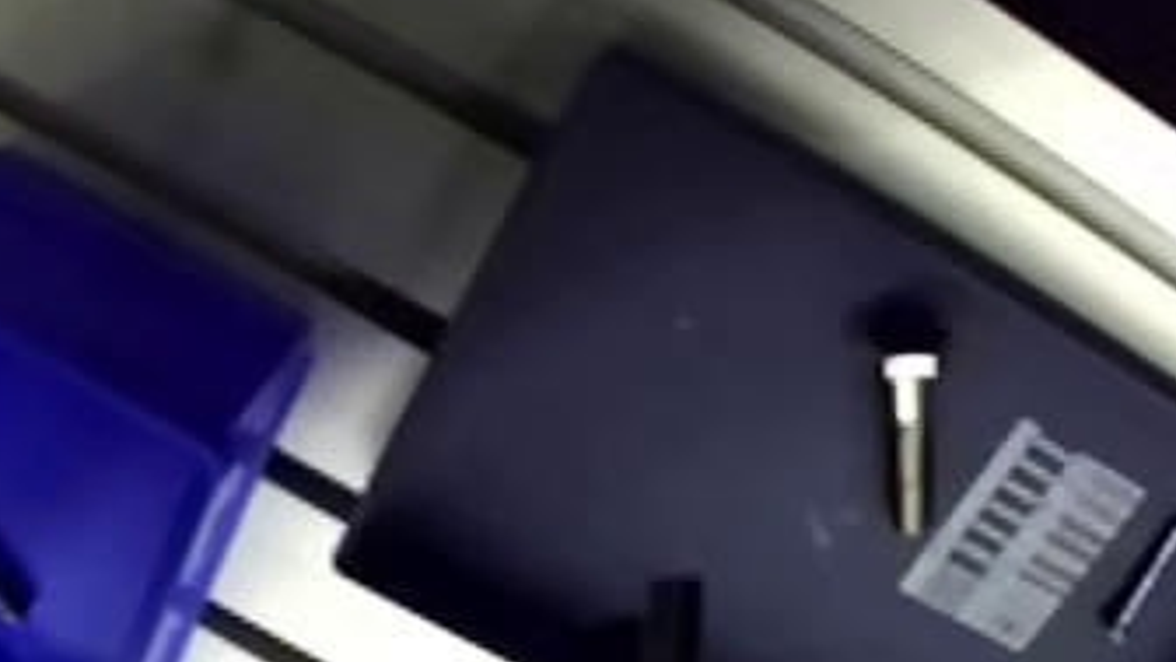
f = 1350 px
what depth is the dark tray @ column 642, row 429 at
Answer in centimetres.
29.4 cm
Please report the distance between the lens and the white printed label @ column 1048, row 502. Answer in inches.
11.8 in
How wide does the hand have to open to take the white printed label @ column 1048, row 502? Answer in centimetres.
4.8 cm
